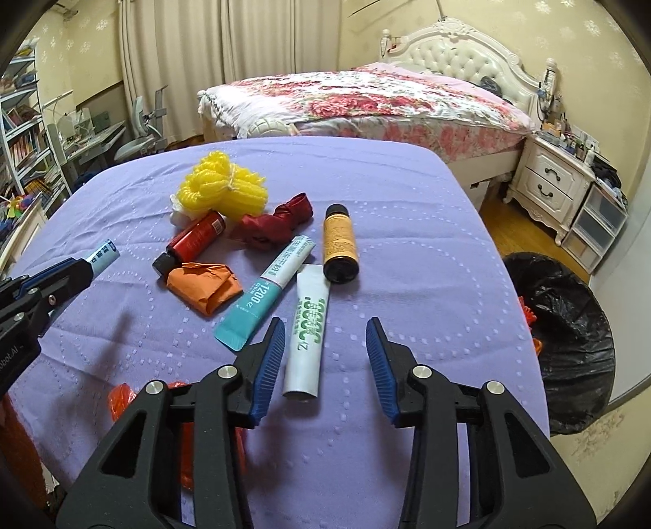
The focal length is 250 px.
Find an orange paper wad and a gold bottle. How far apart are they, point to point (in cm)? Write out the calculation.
Orange paper wad: at (205, 287), depth ≈ 15.0 cm
Gold bottle: at (339, 243), depth ≈ 16.4 cm
Gap across the image ≈ 9.3 cm
Depth gap = 16.4 − 15.0 = 1.4 cm
Total distance = √(gap across the image² + depth gap²) = √(9.3² + 1.4²) = 9.4 cm
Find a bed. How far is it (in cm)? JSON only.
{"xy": [366, 101], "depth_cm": 61.1}
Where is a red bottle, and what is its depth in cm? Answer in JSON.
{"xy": [193, 243], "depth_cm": 17.8}
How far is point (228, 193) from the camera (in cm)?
17.8
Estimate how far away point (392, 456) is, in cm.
9.3
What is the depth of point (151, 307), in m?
0.152
